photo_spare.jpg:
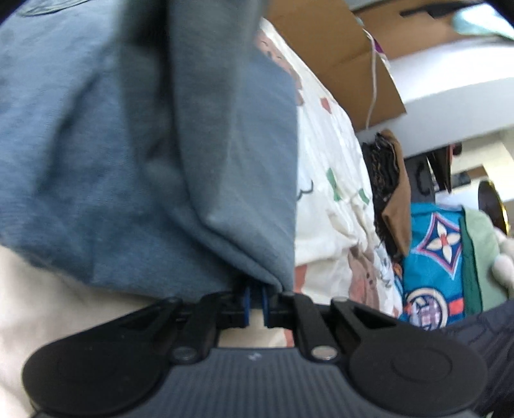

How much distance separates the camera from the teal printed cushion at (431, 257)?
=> About 62.8 cm
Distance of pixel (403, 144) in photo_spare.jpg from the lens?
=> About 66.0 cm
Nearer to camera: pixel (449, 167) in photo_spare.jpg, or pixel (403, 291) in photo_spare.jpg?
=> Pixel (403, 291) in photo_spare.jpg
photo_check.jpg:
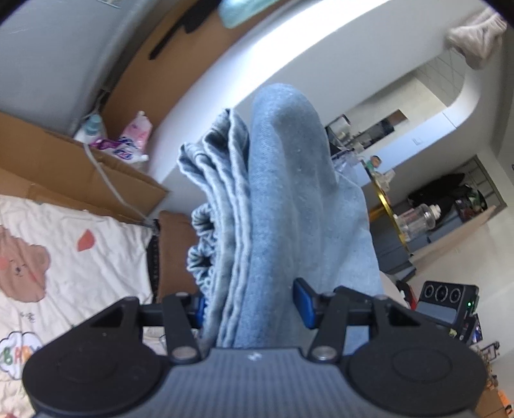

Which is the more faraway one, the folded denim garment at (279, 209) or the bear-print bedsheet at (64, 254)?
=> The bear-print bedsheet
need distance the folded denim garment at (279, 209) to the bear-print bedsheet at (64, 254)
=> About 67.8 cm
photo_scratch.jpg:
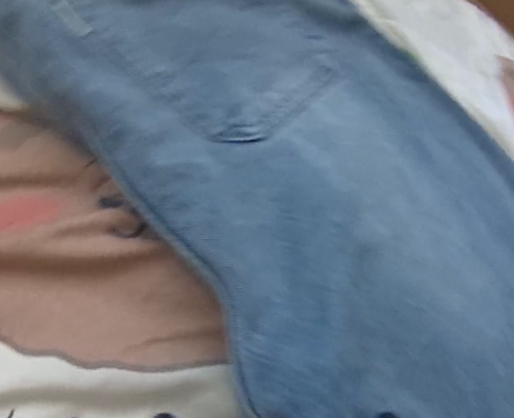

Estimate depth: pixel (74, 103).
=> About 20.7 cm
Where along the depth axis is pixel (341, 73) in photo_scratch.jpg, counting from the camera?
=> About 32.0 cm
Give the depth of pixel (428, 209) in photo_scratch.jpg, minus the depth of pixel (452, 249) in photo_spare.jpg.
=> -30.6 cm
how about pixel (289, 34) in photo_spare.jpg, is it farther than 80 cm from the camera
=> No
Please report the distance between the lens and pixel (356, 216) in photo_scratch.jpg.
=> About 25.4 cm
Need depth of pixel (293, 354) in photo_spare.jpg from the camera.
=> About 5.9 cm
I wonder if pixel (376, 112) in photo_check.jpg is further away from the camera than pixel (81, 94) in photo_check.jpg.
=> Yes
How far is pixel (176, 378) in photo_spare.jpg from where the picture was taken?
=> About 4.8 cm
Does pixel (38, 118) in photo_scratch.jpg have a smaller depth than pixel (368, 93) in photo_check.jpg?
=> Yes
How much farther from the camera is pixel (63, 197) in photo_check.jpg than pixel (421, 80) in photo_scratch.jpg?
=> 23.7 cm
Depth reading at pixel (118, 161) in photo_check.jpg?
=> About 59.4 cm
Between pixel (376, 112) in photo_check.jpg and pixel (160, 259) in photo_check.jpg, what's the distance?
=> About 281.3 cm
